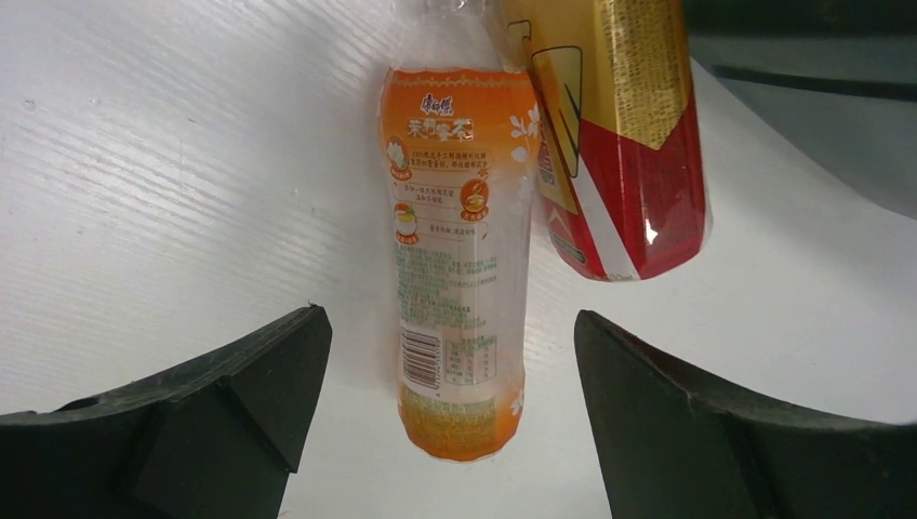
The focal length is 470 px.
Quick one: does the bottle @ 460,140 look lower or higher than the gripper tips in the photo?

higher

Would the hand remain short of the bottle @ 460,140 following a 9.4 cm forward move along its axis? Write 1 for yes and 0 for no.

0

